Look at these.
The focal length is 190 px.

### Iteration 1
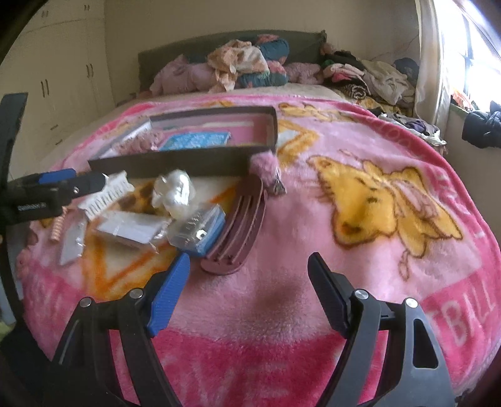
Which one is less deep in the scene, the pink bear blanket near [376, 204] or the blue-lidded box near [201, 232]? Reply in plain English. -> Comparing the pink bear blanket near [376, 204] and the blue-lidded box near [201, 232], the smaller distance from the camera belongs to the blue-lidded box.
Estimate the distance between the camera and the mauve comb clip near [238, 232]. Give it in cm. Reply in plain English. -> The range from the camera to the mauve comb clip near [238, 232] is 15.4 cm.
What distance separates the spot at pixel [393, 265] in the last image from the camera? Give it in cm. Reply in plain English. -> The spot at pixel [393, 265] in the last image lies at roughly 11.7 cm from the camera.

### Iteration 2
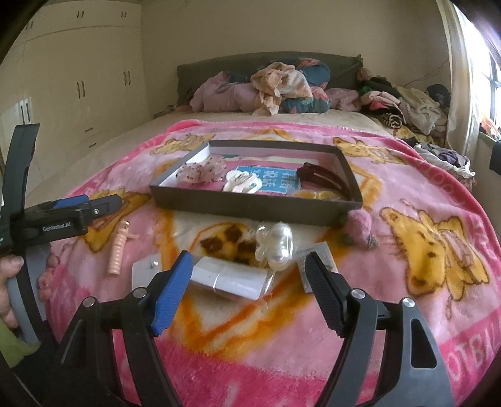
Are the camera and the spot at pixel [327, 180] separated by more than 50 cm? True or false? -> False
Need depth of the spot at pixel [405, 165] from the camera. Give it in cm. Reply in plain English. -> The camera sees the spot at pixel [405, 165] at a depth of 36.5 cm.
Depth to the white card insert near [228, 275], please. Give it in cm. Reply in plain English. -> Along the camera's viewing axis, the white card insert near [228, 275] is 16.3 cm out.

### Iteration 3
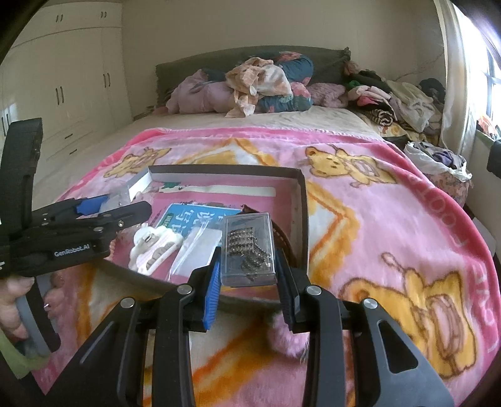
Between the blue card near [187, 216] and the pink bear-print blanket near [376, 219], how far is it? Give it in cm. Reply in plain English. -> The estimated distance from the blue card near [187, 216] to the pink bear-print blanket near [376, 219] is 27.6 cm.
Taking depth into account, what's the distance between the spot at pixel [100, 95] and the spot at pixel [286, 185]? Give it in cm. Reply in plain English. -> In the real scene, the spot at pixel [100, 95] and the spot at pixel [286, 185] are separated by 277.8 cm, point to point.
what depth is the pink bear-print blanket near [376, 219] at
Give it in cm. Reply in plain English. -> Seen from the camera, the pink bear-print blanket near [376, 219] lies at a depth of 23.6 cm.
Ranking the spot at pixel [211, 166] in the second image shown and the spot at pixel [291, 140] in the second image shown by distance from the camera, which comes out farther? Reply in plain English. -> Between the spot at pixel [211, 166] in the second image shown and the spot at pixel [291, 140] in the second image shown, the object deeper in the scene is the spot at pixel [291, 140] in the second image shown.
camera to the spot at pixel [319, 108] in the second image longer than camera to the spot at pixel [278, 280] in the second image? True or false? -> True

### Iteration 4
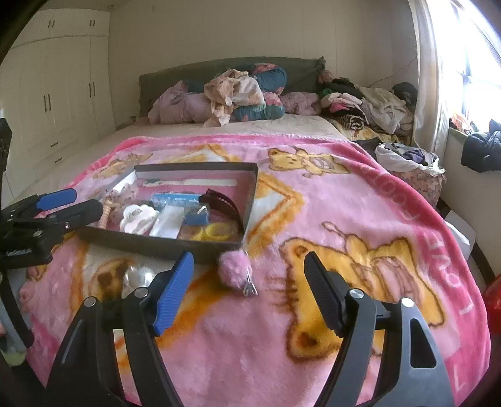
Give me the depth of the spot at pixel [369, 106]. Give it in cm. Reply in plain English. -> In this image, the depth of the spot at pixel [369, 106] is roughly 118.4 cm.
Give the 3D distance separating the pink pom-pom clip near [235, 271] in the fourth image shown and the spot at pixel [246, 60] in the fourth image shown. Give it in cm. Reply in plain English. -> As the crow flies, the pink pom-pom clip near [235, 271] in the fourth image shown to the spot at pixel [246, 60] in the fourth image shown is 214.8 cm.
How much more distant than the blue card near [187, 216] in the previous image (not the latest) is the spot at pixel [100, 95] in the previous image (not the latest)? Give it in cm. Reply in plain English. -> The depth of the spot at pixel [100, 95] in the previous image (not the latest) exceeds that of the blue card near [187, 216] in the previous image (not the latest) by 135.9 cm.
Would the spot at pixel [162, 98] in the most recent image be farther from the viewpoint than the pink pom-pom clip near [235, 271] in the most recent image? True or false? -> True
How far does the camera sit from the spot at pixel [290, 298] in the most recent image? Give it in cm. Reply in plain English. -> The spot at pixel [290, 298] in the most recent image is at a depth of 16.3 cm.
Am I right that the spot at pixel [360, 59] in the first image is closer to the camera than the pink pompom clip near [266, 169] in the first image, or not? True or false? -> False
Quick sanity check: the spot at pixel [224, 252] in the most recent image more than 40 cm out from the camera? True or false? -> False
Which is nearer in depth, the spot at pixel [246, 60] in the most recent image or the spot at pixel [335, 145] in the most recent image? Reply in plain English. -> The nearer to the camera, of the spot at pixel [246, 60] in the most recent image and the spot at pixel [335, 145] in the most recent image, is the spot at pixel [335, 145] in the most recent image.
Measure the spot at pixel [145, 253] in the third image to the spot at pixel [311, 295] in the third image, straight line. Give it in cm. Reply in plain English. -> Going straight from the spot at pixel [145, 253] in the third image to the spot at pixel [311, 295] in the third image covers 17.2 cm.
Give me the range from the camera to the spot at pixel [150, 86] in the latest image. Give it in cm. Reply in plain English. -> The camera's distance to the spot at pixel [150, 86] in the latest image comes out to 174.9 cm.
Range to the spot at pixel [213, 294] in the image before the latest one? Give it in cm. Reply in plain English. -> The camera's distance to the spot at pixel [213, 294] in the image before the latest one comes out to 8.2 cm.
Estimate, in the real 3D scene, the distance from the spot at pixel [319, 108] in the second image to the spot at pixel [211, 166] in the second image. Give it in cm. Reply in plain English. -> Going straight from the spot at pixel [319, 108] in the second image to the spot at pixel [211, 166] in the second image covers 107.8 cm.
